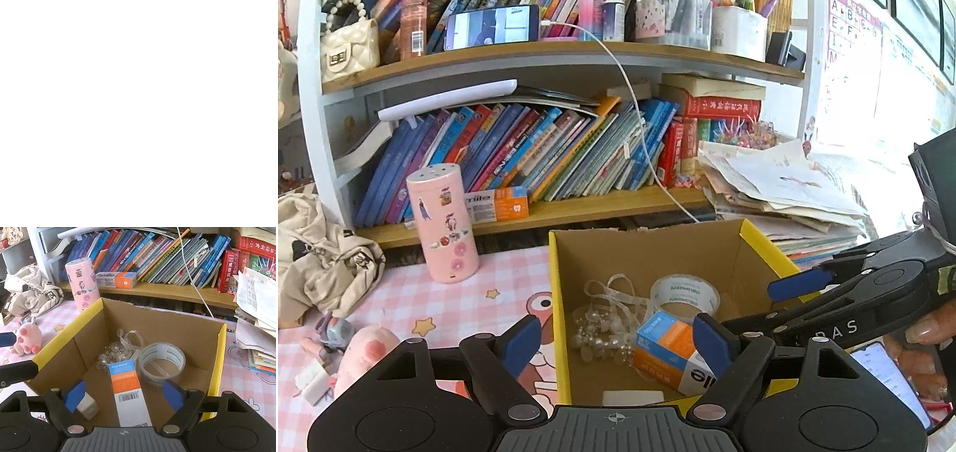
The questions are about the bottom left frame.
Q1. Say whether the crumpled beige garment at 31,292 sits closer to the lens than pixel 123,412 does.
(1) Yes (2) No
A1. 2

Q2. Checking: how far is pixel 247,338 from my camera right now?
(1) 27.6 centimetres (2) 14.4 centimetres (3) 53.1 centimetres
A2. 1

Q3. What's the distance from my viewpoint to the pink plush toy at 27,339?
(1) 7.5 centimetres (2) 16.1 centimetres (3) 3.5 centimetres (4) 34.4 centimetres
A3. 4

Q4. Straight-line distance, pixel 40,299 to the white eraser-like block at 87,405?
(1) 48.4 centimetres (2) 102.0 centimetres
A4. 1

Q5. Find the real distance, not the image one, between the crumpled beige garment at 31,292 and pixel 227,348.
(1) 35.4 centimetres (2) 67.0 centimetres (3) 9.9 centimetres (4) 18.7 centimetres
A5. 2

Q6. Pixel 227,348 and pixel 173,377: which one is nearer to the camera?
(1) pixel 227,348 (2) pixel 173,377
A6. 2

